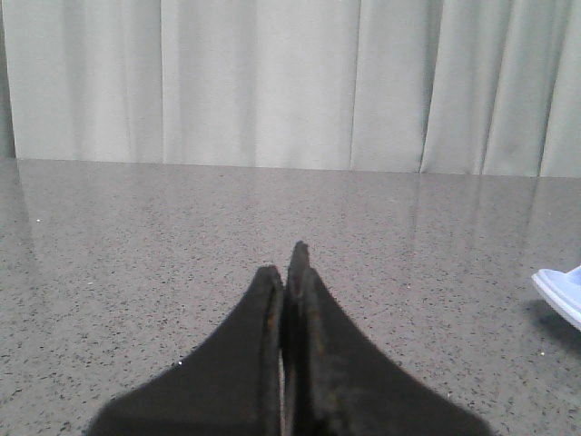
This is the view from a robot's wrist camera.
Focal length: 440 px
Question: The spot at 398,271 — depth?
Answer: 15.4 in

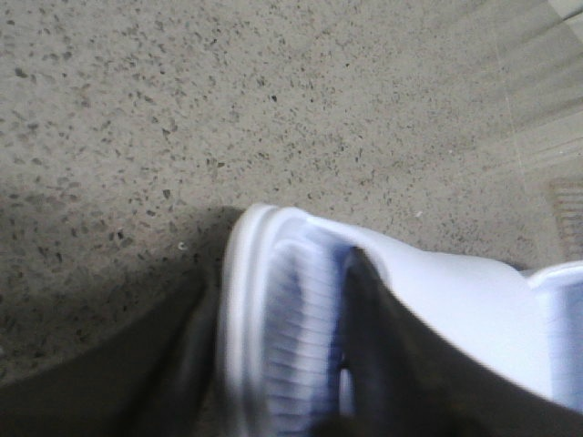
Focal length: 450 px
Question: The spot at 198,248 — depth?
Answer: 6.0 in

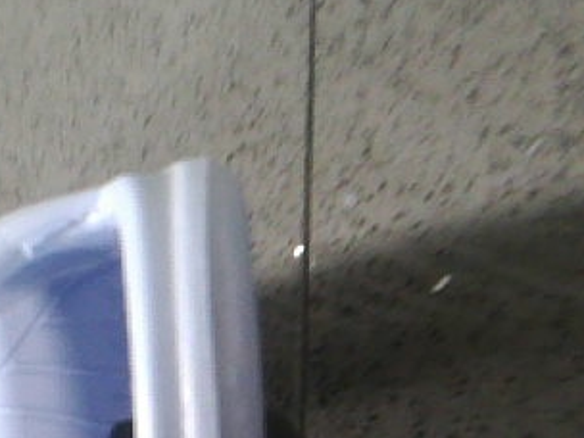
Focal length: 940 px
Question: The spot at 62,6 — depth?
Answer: 16.1 in

